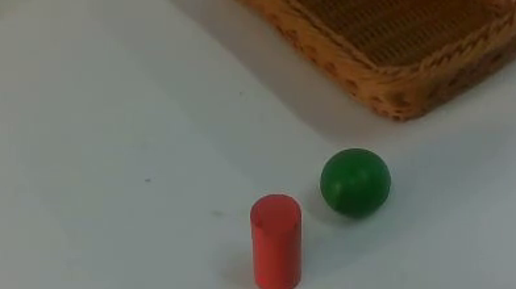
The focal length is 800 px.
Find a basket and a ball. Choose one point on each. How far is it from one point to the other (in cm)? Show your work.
Basket: pixel (400, 84), depth: about 52.1 cm
Ball: pixel (354, 181), depth: about 50.6 cm
Gap in the image plane: about 7.1 cm
Depth gap = 52.1 - 50.6 = 1.5 cm
Distance = sqrt(gap in the image plane^2 + depth gap^2) = sqrt(7.1^2 + 1.5^2) = 7.3 cm
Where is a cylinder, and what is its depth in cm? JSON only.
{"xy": [275, 244], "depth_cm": 46.1}
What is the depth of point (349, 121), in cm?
59.0
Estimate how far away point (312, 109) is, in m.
0.601
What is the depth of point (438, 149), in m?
0.565
